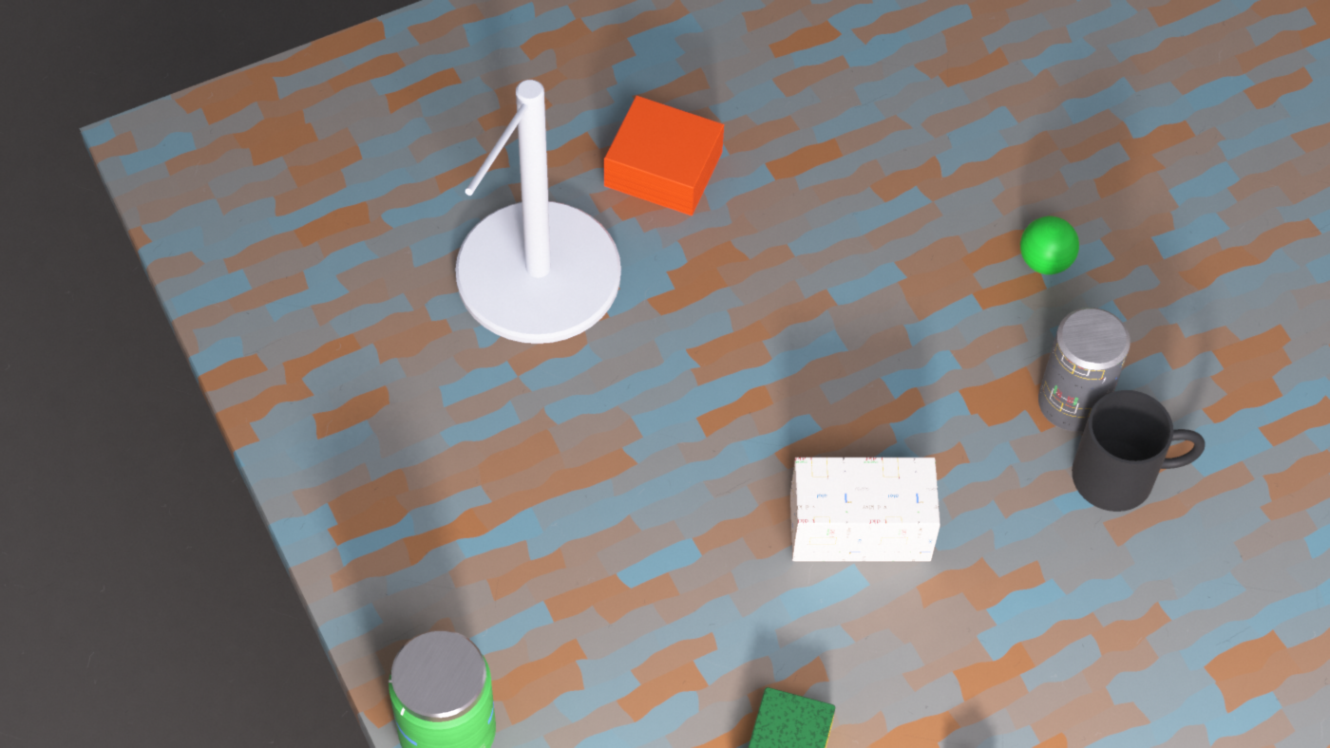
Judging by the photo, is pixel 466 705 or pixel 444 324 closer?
pixel 466 705

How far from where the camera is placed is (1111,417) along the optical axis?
2241 mm

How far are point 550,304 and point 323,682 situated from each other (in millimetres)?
972

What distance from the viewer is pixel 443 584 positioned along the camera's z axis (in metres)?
2.195

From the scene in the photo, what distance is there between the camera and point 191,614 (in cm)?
316.7

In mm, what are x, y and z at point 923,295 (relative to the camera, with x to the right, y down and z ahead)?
(251, -76, 2362)

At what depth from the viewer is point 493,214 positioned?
2.384m

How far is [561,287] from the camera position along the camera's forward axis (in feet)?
7.686

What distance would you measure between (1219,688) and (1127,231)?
1.603 feet

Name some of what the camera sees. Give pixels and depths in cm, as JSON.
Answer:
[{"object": "box", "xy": [864, 509], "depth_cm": 215.8}, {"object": "can", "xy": [1082, 366], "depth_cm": 218.7}]

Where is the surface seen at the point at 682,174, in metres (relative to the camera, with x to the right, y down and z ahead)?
(0.017, -0.195, 2.371)

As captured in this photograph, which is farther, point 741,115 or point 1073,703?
point 741,115

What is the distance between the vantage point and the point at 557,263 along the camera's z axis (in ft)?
7.731

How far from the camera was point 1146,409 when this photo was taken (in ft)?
7.274

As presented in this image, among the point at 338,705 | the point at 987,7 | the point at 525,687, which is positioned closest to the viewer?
the point at 525,687

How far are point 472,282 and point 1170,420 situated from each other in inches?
26.41

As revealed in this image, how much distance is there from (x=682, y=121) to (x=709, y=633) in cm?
53.3

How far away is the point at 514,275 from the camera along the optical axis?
2.348 meters
